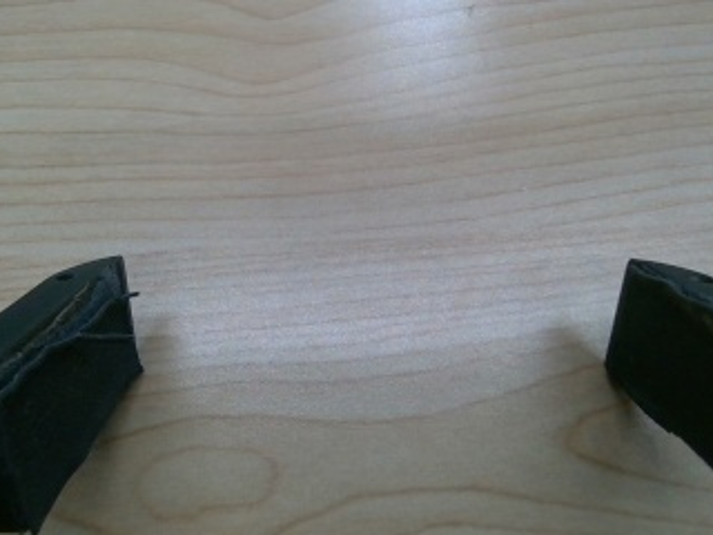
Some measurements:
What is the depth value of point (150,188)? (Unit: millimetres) 110 mm.
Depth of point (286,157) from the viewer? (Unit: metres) 0.116 m.
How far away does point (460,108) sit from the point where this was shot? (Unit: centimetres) 12.5 cm.
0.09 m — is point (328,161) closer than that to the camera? No.
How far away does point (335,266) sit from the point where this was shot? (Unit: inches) 4.1 in.
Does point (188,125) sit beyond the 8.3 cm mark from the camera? Yes.
